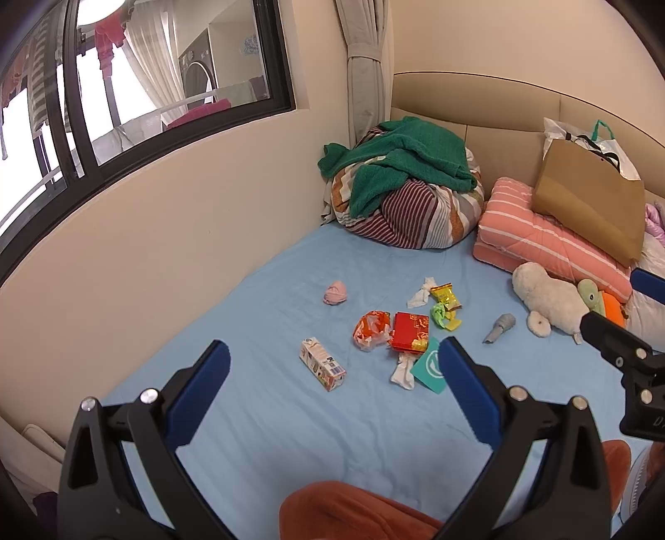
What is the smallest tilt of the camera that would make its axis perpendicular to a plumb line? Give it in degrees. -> 39
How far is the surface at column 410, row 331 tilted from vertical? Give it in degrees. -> 76
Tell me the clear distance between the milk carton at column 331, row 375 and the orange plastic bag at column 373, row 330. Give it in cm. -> 6.7
